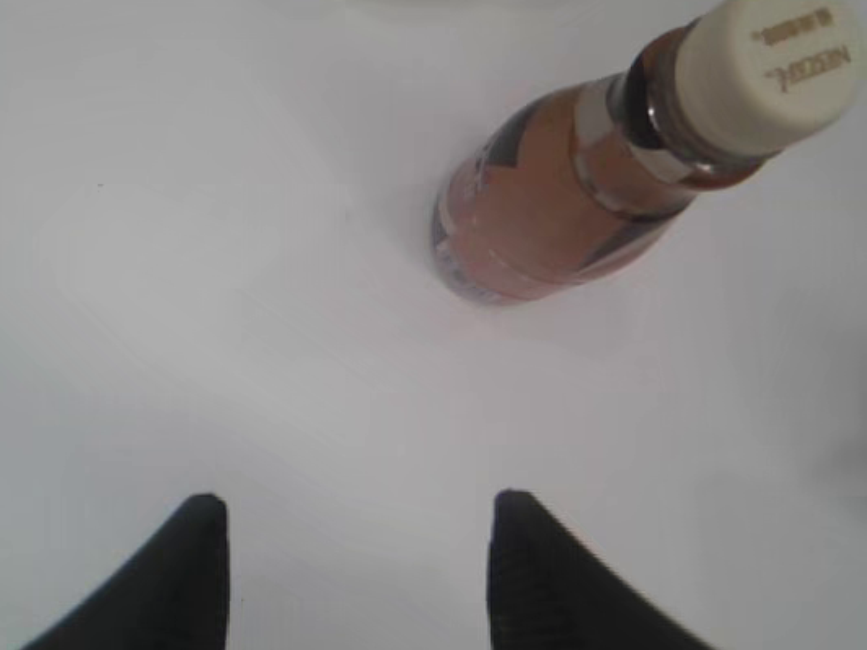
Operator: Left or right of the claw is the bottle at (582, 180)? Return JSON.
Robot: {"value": "right"}
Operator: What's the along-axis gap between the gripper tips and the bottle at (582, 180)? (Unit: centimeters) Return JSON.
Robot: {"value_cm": 10.1}
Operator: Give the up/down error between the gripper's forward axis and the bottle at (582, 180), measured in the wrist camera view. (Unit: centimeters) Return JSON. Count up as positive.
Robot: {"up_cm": 3.8}
